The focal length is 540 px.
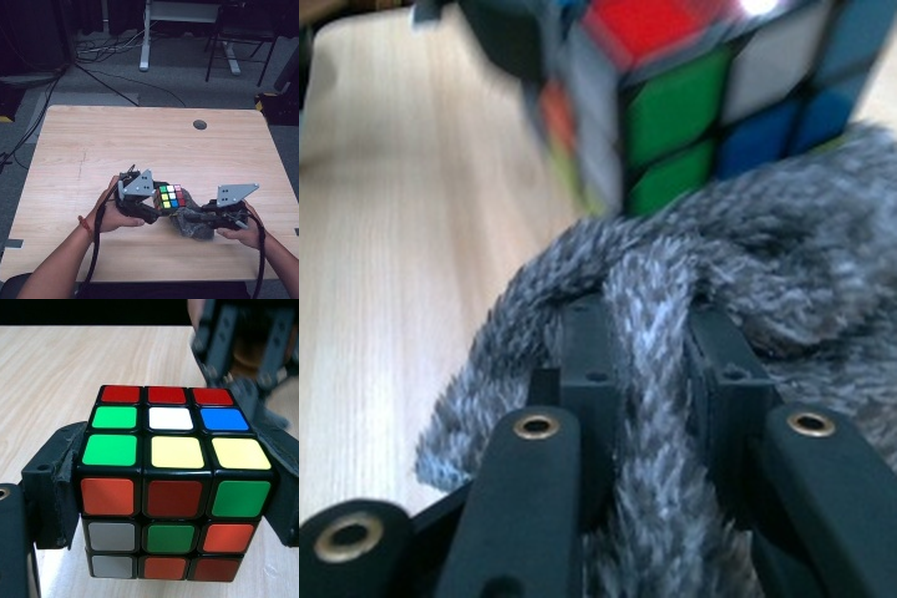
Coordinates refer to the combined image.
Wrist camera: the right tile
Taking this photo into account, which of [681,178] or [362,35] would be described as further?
[362,35]

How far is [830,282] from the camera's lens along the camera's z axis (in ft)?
0.313

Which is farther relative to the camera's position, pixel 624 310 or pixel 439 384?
pixel 439 384

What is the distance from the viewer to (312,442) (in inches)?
7.52

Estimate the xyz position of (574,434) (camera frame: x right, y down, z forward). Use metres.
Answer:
(-0.003, 0.016, 0.066)

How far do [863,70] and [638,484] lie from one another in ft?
0.311

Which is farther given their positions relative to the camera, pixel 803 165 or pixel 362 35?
pixel 362 35

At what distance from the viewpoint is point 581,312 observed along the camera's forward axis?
0.092m

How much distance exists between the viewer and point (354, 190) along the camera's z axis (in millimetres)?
286

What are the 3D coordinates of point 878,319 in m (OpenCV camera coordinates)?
(0.051, 0.004, 0.099)

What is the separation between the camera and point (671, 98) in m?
0.097

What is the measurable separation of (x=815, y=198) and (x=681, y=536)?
0.061 meters

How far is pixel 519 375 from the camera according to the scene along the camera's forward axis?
0.097 metres

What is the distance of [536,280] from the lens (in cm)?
9.6

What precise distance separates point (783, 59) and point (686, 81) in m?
0.021

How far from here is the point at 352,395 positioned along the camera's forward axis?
20.3 cm

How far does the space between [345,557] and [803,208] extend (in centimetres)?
8.5
